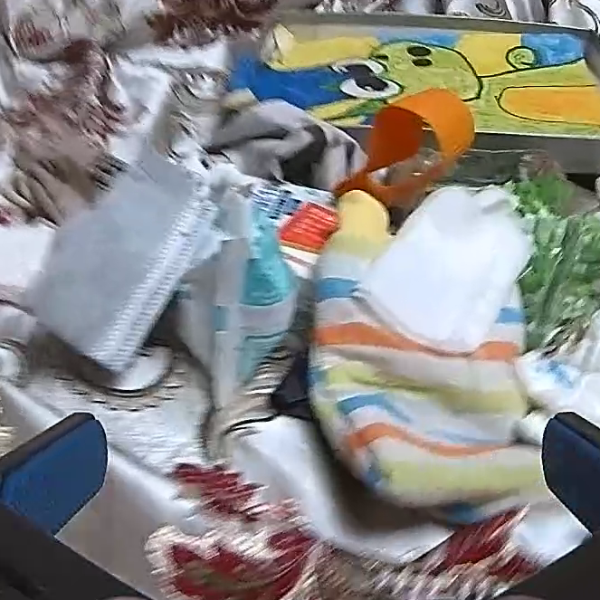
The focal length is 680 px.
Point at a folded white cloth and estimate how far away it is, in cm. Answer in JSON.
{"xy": [453, 266], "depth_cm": 31.5}
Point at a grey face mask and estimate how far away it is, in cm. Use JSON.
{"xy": [128, 266], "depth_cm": 27.0}
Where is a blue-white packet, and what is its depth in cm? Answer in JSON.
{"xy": [262, 292], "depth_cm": 27.4}
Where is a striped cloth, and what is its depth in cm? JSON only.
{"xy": [416, 403], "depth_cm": 28.8}
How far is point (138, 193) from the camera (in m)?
0.276
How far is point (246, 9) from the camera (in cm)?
72.2
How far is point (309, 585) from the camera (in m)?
0.199
